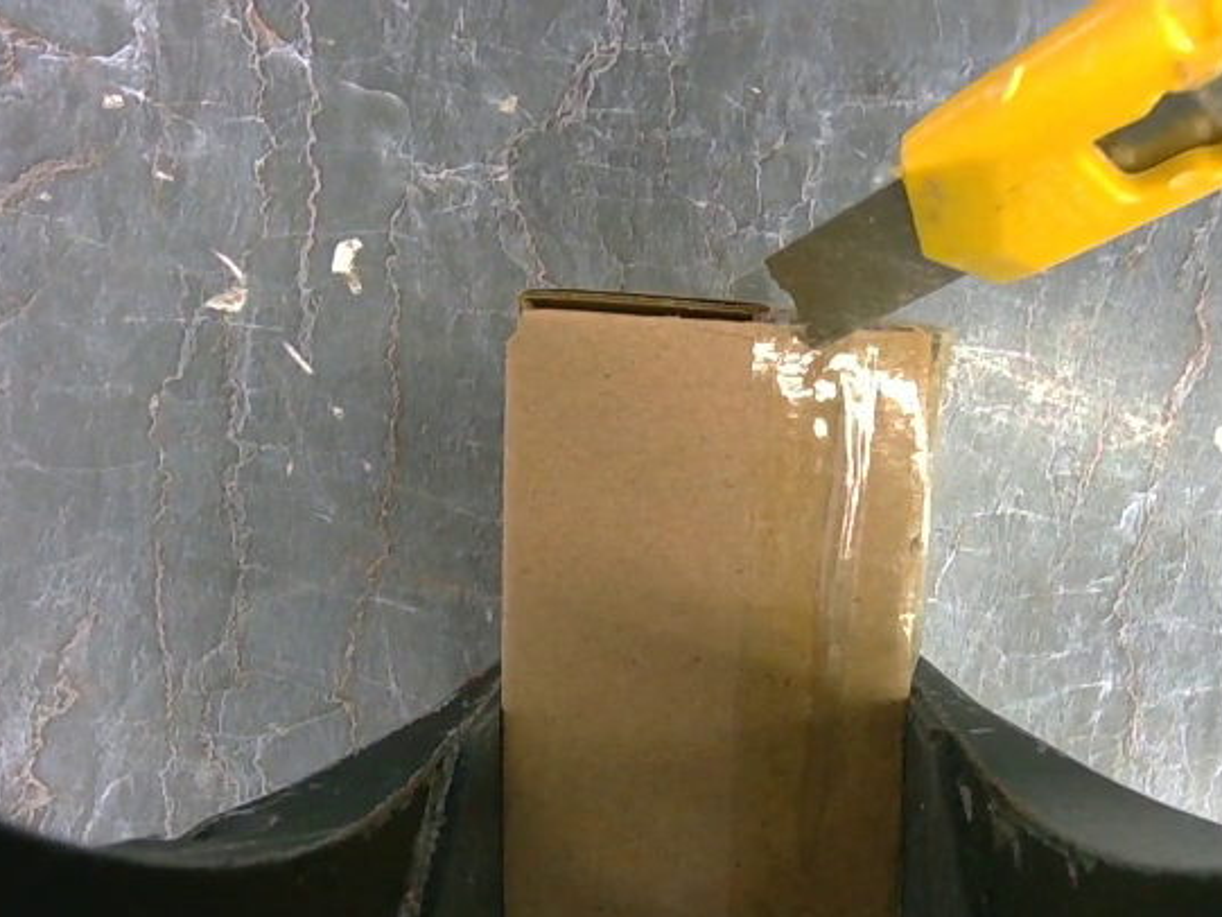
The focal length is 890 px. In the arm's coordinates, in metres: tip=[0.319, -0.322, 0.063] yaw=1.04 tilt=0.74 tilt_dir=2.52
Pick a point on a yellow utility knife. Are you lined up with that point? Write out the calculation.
Yellow utility knife: pixel (1150, 102)
Going straight down, the gripper lands at: (706, 659)
Gap right in the image ~ 0.028 m
Gap up in the image ~ 0.061 m
Image right, in the arm's axes = (cos(yaw), sin(yaw)) = (cos(1.04), sin(1.04)) = (0.506, 0.862)
Image up, in the arm's axes = (-sin(yaw), cos(yaw)) = (-0.862, 0.506)
Move = gap right * image right + gap up * image up = 0.028 * (0.506, 0.862) + 0.061 * (-0.862, 0.506) = (-0.038, 0.055) m
Goal = tip + move = (0.319, -0.322) + (-0.038, 0.055) = (0.281, -0.267) m
Length of the move = sqrt((-0.038)**2 + 0.055**2) = 0.067 m
Lined up (within 0.02 m)? 0.067 >= 0.02, so no
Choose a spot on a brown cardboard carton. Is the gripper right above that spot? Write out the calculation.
Brown cardboard carton: pixel (719, 484)
Going straight down, the gripper lands at: (706, 659)
Gap right in the image ~ -0.001 m
Gap up in the image ~ 0.032 m
Image right, in the arm's axes = (cos(yaw), sin(yaw)) = (cos(1.04), sin(1.04)) = (0.506, 0.862)
Image up, in the arm's axes = (-sin(yaw), cos(yaw)) = (-0.862, 0.506)
Move = gap right * image right + gap up * image up = -0.001 * (0.506, 0.862) + 0.032 * (-0.862, 0.506) = (-0.028, 0.015) m
Goal = tip + move = (0.319, -0.322) + (-0.028, 0.015) = (0.291, -0.307) m
Length of the move = sqrt((-0.028)**2 + 0.015**2) = 0.032 m
Lined up (within 0.02 m)? 0.032 >= 0.02, so no
